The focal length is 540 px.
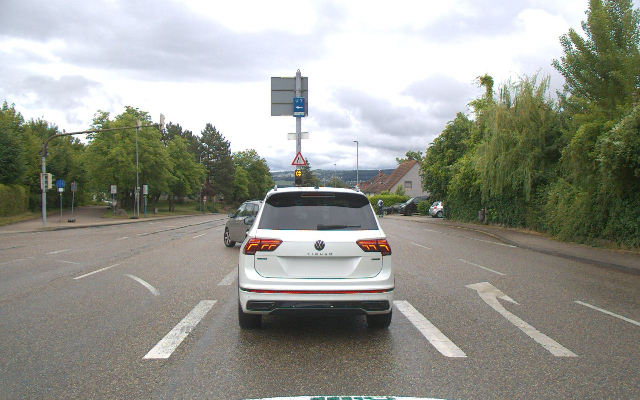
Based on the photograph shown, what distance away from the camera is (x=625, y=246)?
657 inches

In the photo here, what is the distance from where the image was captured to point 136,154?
5778cm

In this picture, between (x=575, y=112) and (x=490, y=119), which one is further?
(x=490, y=119)

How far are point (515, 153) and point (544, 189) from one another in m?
2.83

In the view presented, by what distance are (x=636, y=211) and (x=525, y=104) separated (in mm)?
11940

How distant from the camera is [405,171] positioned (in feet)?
240

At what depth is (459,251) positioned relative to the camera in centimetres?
1680

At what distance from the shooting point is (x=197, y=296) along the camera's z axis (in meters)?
8.54

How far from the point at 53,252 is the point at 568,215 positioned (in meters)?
18.1

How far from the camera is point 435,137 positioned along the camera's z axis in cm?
4258

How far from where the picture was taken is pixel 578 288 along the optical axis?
31.9 ft

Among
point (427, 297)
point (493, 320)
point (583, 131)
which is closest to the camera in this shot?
point (493, 320)

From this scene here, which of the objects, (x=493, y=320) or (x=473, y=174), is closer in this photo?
(x=493, y=320)

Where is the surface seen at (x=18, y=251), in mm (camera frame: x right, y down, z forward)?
(-10291, 1745, 18074)

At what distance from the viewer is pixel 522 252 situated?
1661cm

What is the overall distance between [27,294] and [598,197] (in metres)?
16.1

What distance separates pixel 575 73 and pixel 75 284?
54.1 ft

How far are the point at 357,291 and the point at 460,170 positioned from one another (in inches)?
1192

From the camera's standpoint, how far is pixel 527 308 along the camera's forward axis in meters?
7.67

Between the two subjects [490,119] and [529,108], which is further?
[490,119]

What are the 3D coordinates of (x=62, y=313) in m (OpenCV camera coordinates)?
(-3.65, 1.55, 7.47)

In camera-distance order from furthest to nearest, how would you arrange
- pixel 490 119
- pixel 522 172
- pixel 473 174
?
pixel 473 174 → pixel 490 119 → pixel 522 172

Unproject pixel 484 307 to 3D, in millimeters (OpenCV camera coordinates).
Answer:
(2297, 1526, 7773)
